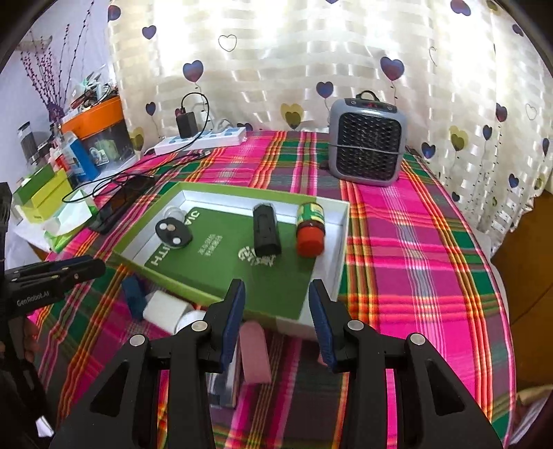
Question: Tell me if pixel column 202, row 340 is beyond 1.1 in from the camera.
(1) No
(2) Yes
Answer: (2)

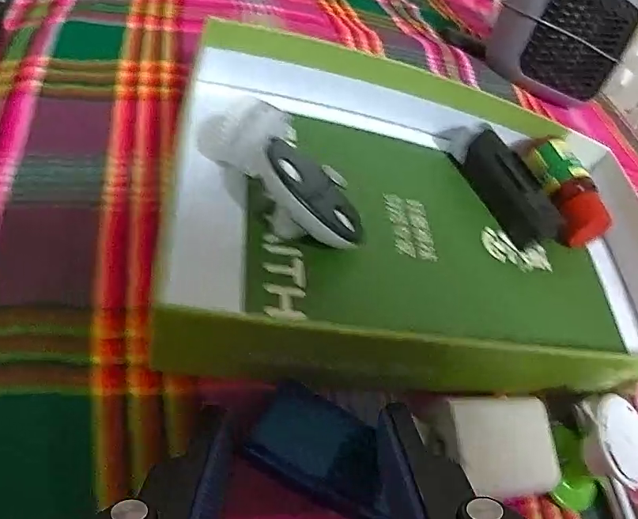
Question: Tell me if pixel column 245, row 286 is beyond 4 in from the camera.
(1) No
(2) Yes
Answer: (2)

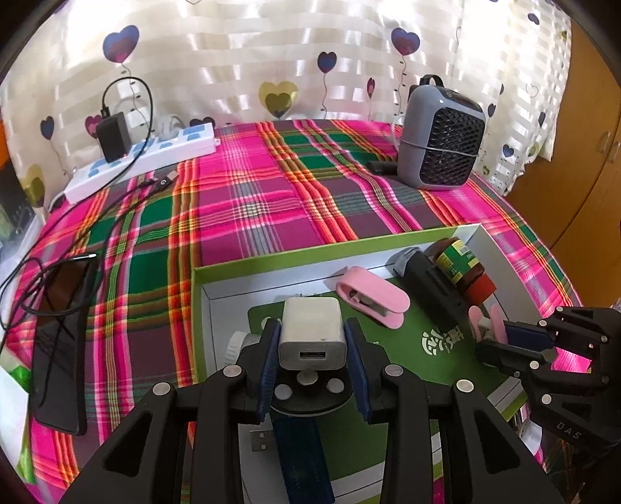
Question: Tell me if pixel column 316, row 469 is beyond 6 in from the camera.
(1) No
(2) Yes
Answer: (1)

